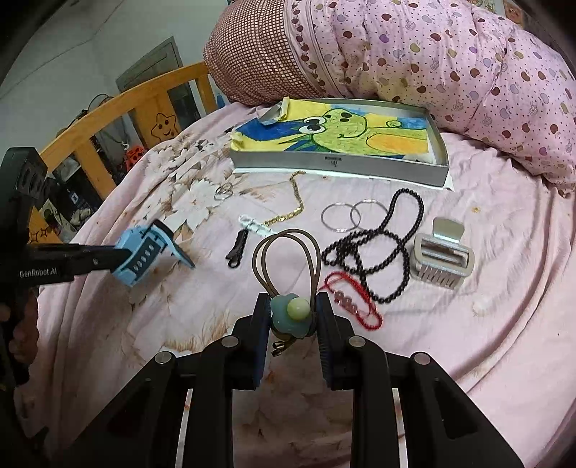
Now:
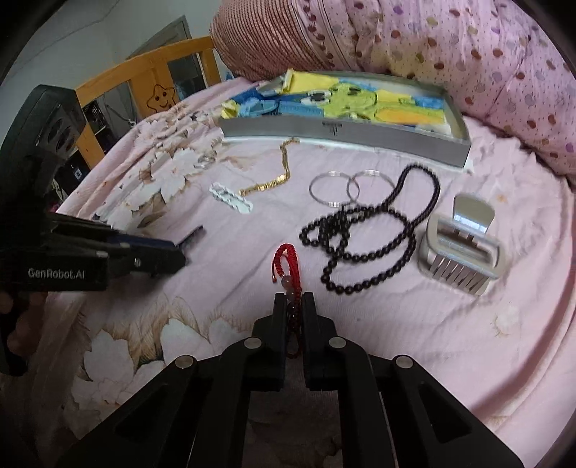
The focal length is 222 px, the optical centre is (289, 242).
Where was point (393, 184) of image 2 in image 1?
[386, 209]
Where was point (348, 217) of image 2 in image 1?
[355, 240]
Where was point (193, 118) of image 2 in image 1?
[199, 147]
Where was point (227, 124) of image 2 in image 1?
[237, 156]
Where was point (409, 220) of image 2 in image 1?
[400, 238]
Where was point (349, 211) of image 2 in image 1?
[355, 235]
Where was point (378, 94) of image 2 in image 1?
[367, 119]
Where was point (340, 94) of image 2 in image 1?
[333, 120]
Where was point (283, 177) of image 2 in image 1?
[298, 209]
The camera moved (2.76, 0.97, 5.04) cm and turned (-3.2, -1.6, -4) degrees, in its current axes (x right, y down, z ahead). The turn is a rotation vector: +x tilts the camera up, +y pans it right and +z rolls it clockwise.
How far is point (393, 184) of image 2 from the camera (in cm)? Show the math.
Same point in image 1: (386, 209)
Lens distortion: too large to triangulate
Depth: about 18.2 cm
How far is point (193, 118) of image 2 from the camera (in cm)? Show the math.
Same point in image 1: (199, 147)
Lens distortion: too large to triangulate
Depth: about 38.2 cm
